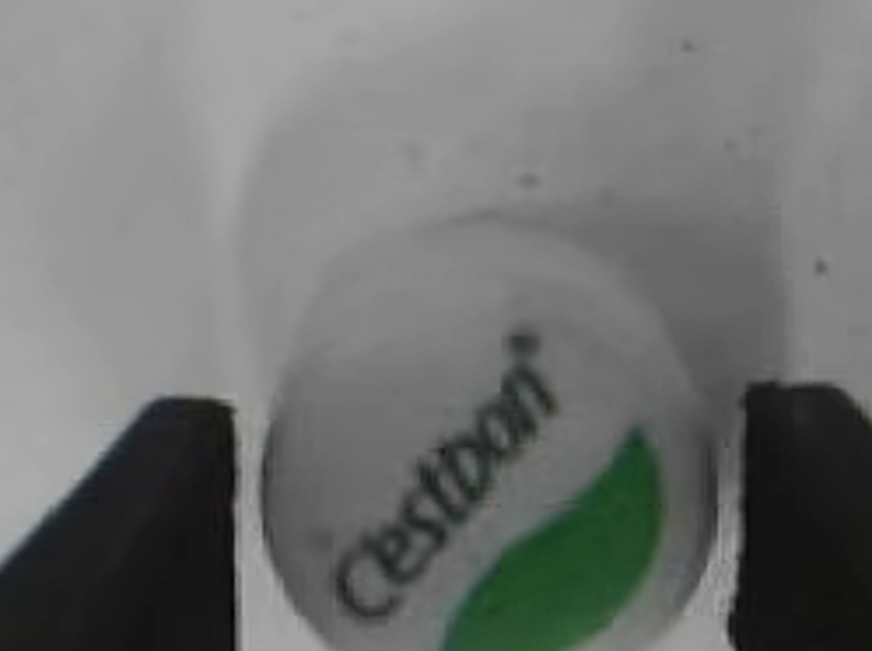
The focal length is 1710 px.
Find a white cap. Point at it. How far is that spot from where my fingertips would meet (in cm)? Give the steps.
Where the fingertips would meet: at (492, 520), depth ≈ 12.1 cm
White cap: at (492, 512), depth ≈ 10.9 cm
Ahead = object depth − fingertip depth = 10.9 − 12.1 = -1.2 cm
Right of the fingertips ≈ 0.0 cm
Down from the fingertips ≈ -0.3 cm
Total distance = √(ahead² + right² + down²) = √((-1.2)² + 0.0² + (-0.3)²) = 1.2 cm
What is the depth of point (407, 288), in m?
0.113
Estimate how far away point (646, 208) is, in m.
0.115
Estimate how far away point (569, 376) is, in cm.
10.8
